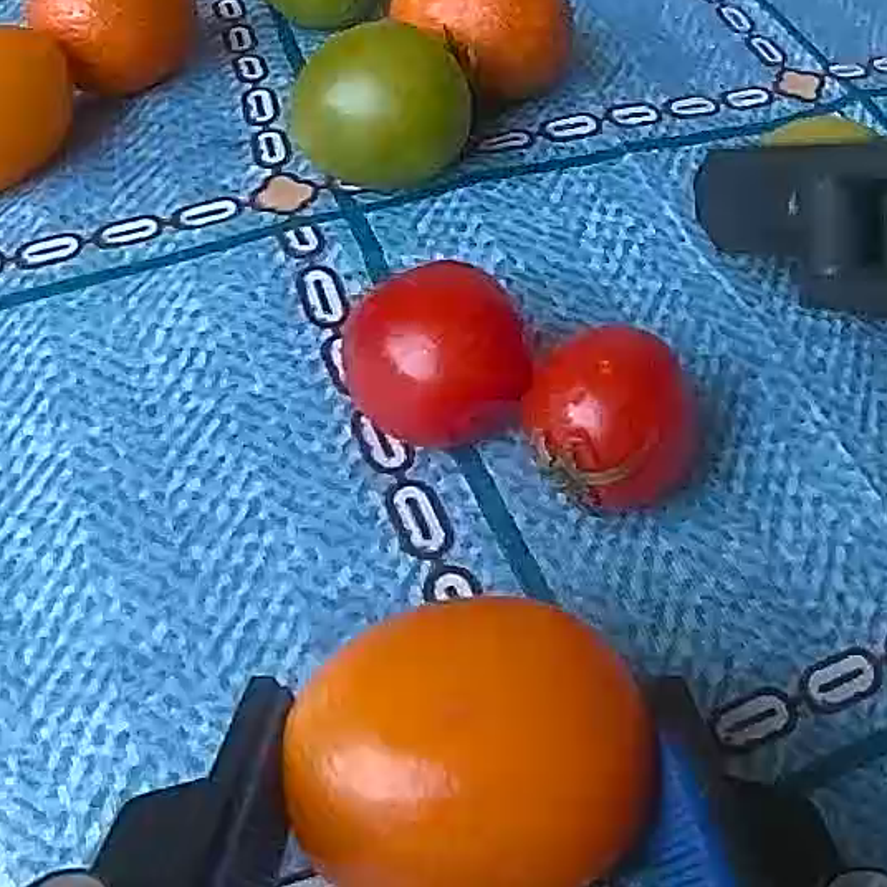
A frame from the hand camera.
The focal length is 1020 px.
**Question:** relative to the camera, is the orange fruit at (474,745) farther or closer than the large green tomato at (383,96)? Format: JSON
**Answer:** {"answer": "closer"}

**Question:** Take the large green tomato at (383,96) as the reference point: in the frame, is the orange fruit at (474,745) up or down from it? Format: JSON
**Answer:** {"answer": "down"}

**Question:** Does the large green tomato at (383,96) have a width above 2 cm? Format: JSON
**Answer:** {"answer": true}

